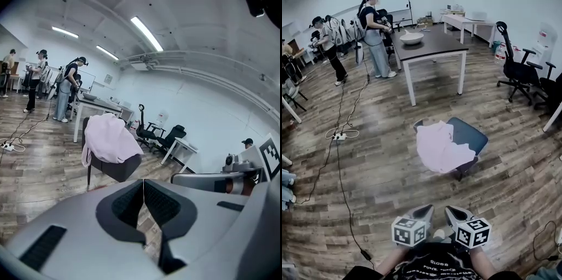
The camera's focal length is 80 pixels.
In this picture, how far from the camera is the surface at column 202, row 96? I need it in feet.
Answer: approx. 6.7 feet
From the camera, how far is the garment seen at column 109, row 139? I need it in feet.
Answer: approx. 0.9 feet
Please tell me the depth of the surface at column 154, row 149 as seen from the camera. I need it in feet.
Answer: approx. 8.5 feet
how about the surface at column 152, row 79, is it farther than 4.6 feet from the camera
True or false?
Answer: true
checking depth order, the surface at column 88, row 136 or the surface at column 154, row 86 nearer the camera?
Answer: the surface at column 88, row 136
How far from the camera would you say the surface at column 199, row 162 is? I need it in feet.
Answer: approx. 6.9 feet
